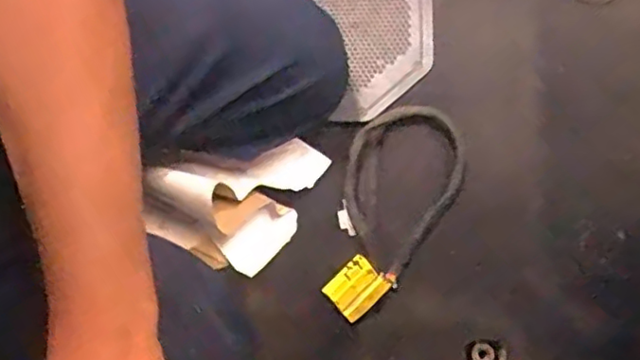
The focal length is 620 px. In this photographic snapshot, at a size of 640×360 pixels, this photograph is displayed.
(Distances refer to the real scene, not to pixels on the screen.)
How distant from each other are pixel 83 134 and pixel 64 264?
0.223 feet

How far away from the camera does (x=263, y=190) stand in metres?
0.583

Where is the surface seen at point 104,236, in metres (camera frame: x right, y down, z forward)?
(-0.111, 0.029, 0.320)

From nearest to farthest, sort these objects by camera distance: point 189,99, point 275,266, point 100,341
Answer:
1. point 100,341
2. point 189,99
3. point 275,266

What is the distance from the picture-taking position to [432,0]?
67.9 cm

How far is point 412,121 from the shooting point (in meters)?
0.642

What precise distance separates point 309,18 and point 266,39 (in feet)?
0.162

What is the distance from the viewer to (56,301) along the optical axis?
314 mm

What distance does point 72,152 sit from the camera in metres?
0.323

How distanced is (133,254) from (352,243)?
0.324 m

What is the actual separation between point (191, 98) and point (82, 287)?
254mm

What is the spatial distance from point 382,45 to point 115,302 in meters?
0.438

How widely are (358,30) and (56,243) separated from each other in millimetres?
441

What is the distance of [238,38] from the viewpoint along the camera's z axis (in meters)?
0.528

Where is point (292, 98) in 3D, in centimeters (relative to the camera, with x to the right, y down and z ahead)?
(-2.5, -7.4, 55.6)

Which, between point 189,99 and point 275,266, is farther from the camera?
point 275,266

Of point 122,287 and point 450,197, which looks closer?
point 122,287

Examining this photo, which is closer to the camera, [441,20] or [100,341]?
[100,341]

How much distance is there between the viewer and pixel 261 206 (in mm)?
578

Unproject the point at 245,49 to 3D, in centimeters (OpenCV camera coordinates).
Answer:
(-6.4, -11.2, 53.4)

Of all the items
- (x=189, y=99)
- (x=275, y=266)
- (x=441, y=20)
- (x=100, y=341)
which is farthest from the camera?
(x=441, y=20)

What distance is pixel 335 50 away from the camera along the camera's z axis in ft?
1.889

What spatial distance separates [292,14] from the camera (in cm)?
55.0
